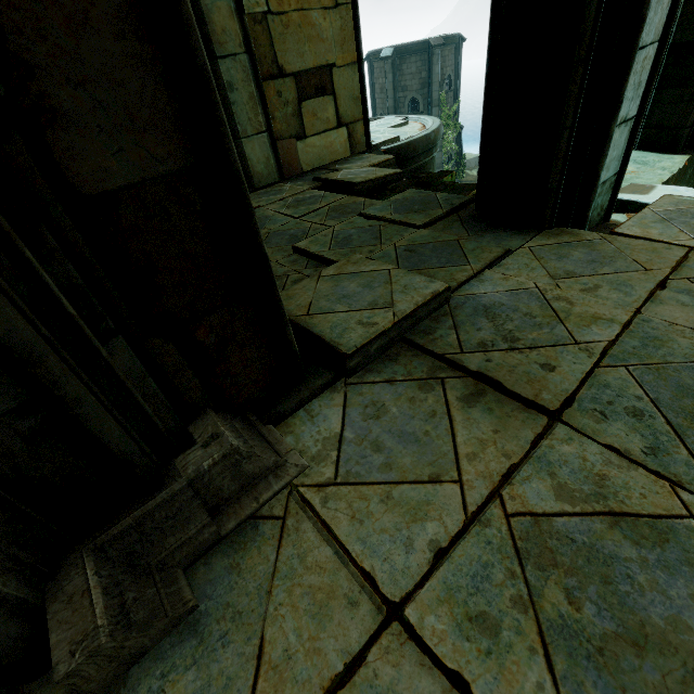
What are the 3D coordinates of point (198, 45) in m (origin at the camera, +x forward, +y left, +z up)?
(0.93, 0.40, 0.81)

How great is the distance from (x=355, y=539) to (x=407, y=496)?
0.75 ft

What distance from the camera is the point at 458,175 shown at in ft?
100

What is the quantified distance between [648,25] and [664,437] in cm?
237

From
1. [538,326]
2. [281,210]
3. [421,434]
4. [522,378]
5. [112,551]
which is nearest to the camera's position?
[112,551]

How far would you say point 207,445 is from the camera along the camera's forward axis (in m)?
1.30

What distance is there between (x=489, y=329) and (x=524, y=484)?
0.85 m

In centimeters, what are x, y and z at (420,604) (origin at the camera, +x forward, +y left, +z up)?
(95, -20, -71)

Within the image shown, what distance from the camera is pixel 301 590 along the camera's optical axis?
1051mm

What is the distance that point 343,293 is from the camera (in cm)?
206

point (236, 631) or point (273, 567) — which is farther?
point (273, 567)

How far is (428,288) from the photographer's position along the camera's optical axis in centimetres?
195

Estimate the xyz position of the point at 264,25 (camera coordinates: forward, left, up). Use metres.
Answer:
(4.45, 1.06, 4.12)

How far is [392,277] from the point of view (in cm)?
212

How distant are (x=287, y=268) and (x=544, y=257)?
1.87 metres

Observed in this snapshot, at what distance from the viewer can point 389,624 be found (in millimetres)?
948

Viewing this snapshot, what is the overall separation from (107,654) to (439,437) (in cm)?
118

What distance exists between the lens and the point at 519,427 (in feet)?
4.45

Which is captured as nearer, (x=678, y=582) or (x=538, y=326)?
(x=678, y=582)

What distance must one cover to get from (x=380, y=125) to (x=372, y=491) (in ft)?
33.1

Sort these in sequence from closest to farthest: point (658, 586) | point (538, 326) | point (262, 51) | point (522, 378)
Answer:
point (658, 586)
point (522, 378)
point (538, 326)
point (262, 51)

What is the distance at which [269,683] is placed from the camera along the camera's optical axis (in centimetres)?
90

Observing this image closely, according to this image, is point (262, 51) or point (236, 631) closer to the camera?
point (236, 631)
